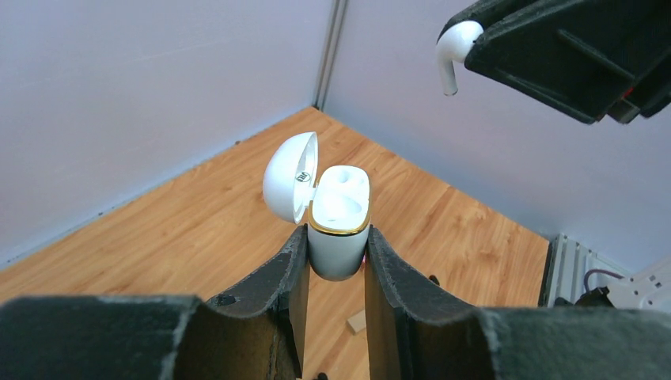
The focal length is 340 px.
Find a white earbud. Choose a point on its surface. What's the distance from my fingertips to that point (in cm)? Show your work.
Where the fingertips would meet: at (338, 233), depth: about 14.9 cm
White earbud: at (455, 43), depth: about 12.7 cm
Ahead = object depth - fingertip depth = 12.7 - 14.9 = -2.2 cm
Right of the fingertips: about 4.4 cm
Down from the fingertips: about -7.3 cm
Total distance = sqrt(ahead^2 + right^2 + down^2) = sqrt((-2.2)^2 + 4.4^2 + (-7.3)^2) = 8.8 cm
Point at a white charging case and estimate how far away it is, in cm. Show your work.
Pixel: (336, 201)
Edge pixels: (283, 142), (363, 254)
Apparent span = sqrt((363 - 283)^2 + (254 - 142)^2) = 138 px
Actual span: about 5.1 cm
Depth = focal length * actual span / apparent span = 340 * 5.1 / 138 = 12.6 cm
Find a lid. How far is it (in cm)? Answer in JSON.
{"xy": [290, 174], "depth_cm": 11.4}
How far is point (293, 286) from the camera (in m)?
0.086
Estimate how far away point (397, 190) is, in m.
0.802
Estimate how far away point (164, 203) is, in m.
0.619
